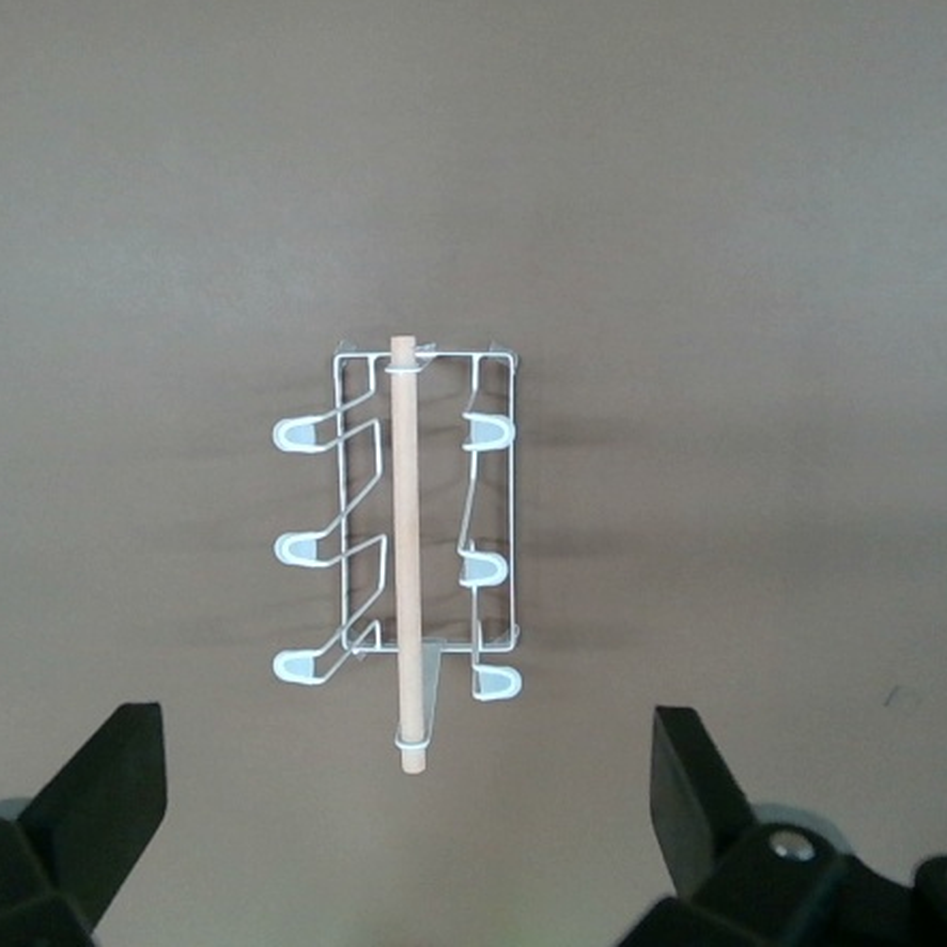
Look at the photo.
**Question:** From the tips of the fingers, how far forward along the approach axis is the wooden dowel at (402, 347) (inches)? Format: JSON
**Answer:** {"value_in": 11}

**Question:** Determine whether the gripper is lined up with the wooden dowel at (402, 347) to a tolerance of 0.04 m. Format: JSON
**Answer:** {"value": false}

